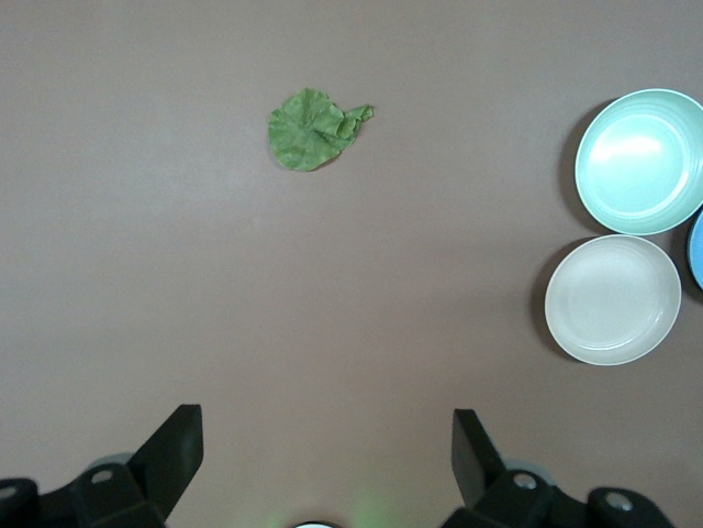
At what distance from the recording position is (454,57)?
591mm

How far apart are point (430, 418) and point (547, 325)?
0.235 meters

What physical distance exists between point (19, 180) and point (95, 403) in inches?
14.31

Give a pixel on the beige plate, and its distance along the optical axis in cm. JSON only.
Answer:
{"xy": [613, 299], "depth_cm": 63.5}

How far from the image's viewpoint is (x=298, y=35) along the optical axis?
0.590 meters

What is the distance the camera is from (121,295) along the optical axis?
0.658 meters

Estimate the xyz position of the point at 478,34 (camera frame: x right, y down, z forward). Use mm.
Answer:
(171, -324, 586)

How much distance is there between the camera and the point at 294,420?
686 millimetres

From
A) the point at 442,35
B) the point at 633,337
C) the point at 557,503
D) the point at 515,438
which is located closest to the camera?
the point at 557,503

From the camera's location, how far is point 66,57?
601 mm

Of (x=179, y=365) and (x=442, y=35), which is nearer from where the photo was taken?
(x=442, y=35)

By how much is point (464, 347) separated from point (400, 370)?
4.15 inches

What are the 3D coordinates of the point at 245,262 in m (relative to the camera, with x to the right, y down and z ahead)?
(-0.166, -0.010, 0.645)

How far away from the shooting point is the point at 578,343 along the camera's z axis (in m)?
0.642

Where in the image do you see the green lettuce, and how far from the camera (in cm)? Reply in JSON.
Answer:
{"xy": [311, 130], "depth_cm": 60.3}

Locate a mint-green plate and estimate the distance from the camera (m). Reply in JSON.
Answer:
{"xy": [640, 162], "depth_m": 0.602}

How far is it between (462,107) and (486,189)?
0.121 m

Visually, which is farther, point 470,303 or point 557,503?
point 470,303

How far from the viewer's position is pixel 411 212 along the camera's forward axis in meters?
0.628

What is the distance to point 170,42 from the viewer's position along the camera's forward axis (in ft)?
1.951
